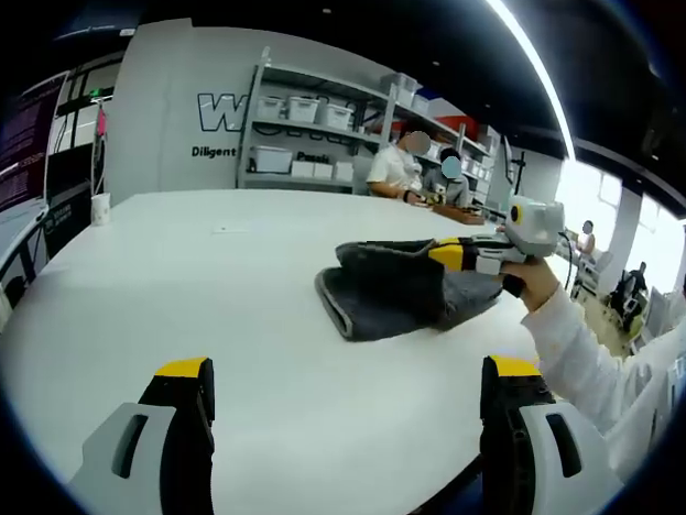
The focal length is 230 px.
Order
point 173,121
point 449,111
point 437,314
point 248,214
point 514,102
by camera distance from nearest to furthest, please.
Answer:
1. point 437,314
2. point 248,214
3. point 173,121
4. point 514,102
5. point 449,111

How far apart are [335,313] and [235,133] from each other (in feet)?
8.871

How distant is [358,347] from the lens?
0.838 feet

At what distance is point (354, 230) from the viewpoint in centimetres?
67.8

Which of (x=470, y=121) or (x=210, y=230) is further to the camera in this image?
(x=470, y=121)

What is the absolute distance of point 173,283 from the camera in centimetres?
28.4

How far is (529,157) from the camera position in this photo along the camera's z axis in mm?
4318

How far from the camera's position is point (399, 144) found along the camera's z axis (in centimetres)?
158.2

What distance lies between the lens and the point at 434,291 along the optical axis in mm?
306

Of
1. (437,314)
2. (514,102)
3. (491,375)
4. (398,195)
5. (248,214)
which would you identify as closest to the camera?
(491,375)

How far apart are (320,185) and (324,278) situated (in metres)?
2.789

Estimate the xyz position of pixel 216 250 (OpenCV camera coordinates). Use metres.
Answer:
(-0.249, -0.014, 0.411)

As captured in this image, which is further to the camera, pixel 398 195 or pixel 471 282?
pixel 398 195

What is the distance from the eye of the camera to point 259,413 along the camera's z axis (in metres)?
0.155

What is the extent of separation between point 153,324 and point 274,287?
0.187 meters

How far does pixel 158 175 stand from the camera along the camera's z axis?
1866mm

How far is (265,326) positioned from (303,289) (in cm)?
9.9

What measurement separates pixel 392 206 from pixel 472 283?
34.78 inches

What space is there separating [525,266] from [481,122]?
5716mm

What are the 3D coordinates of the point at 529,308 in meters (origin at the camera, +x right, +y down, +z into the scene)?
(0.246, 0.067, 0.231)

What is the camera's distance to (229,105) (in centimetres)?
199.9

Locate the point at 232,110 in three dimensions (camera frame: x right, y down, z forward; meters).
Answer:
(-1.253, -1.670, 2.051)

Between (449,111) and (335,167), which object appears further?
(449,111)
